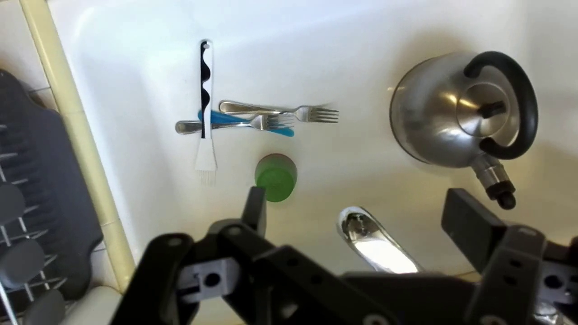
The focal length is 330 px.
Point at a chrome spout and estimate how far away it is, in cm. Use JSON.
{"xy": [376, 241], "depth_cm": 24.7}
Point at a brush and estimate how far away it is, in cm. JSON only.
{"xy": [206, 90], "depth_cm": 57.6}
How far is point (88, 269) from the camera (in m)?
0.419
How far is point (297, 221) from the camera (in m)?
0.629
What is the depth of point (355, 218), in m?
0.248
